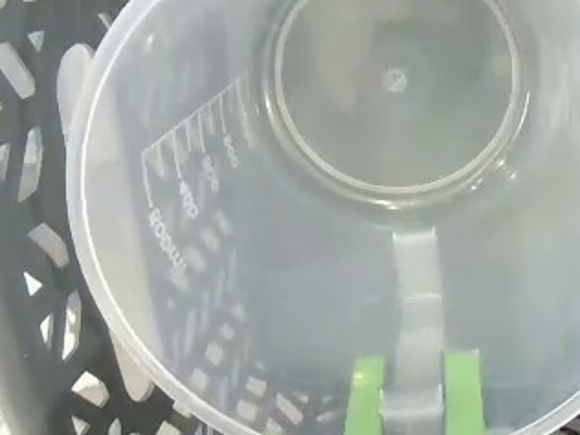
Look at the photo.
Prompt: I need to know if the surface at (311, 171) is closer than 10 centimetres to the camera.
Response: nope

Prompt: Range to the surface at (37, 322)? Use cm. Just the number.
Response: 11.9

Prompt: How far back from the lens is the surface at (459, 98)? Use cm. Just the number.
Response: 17.8

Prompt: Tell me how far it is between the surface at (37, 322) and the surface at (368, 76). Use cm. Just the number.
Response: 10.9

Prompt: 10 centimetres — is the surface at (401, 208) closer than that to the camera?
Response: nope

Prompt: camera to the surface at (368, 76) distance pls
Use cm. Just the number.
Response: 18.0

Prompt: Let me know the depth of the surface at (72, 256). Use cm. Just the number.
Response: 13.1

